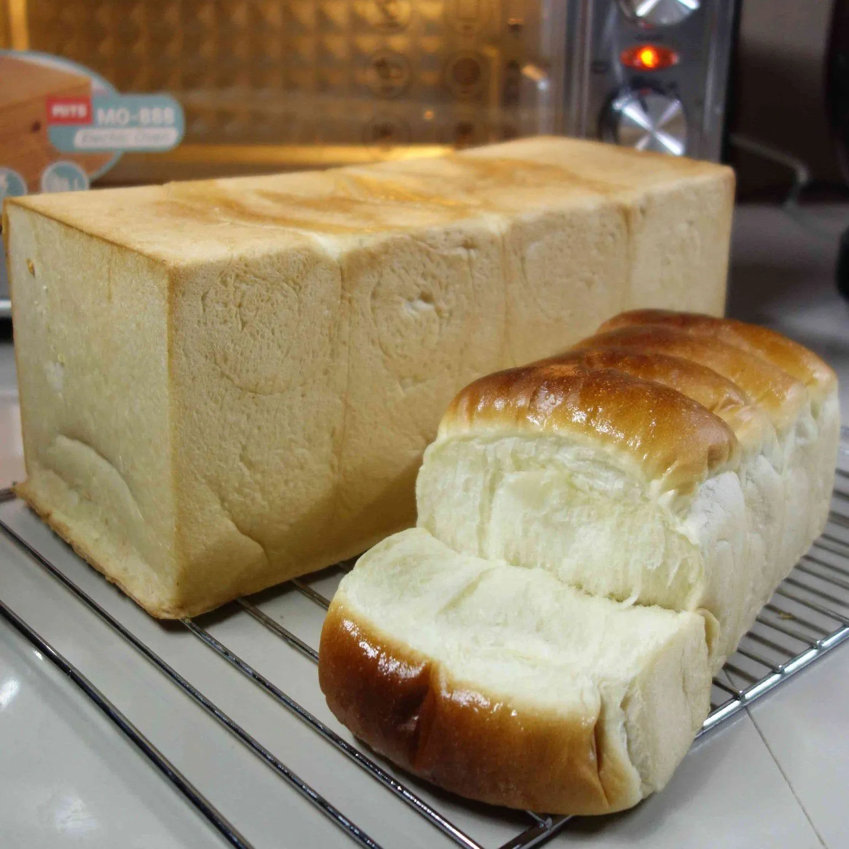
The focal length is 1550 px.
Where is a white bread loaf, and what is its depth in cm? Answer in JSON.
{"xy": [586, 556], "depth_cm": 46.8}
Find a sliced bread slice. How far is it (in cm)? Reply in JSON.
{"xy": [512, 677], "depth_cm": 43.3}
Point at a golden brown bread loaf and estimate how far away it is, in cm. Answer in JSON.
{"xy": [315, 342], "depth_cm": 52.9}
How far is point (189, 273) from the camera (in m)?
0.48
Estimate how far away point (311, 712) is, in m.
0.47
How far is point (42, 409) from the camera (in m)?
0.58
